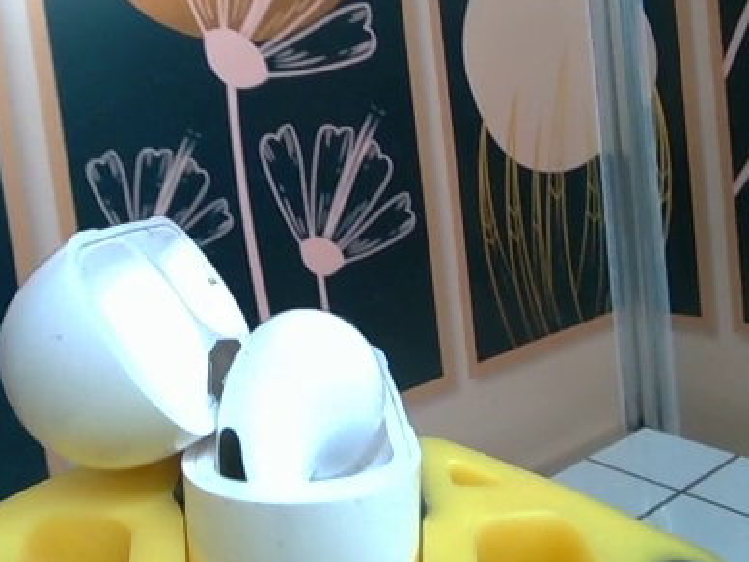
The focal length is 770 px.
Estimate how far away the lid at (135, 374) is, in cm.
7.3
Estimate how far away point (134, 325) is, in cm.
7.1
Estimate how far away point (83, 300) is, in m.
0.069
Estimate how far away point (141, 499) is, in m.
0.072
